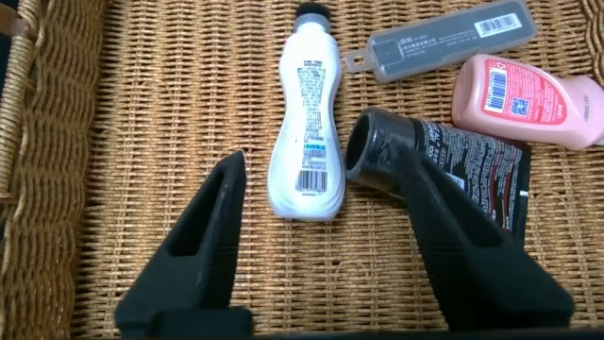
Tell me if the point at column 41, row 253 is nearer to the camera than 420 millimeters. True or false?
true

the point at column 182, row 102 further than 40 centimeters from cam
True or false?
false

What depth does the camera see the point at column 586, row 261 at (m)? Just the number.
0.209

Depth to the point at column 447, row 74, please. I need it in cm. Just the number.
23.4

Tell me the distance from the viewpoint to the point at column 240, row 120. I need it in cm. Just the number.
22.7

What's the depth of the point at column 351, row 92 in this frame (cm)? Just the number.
23.1

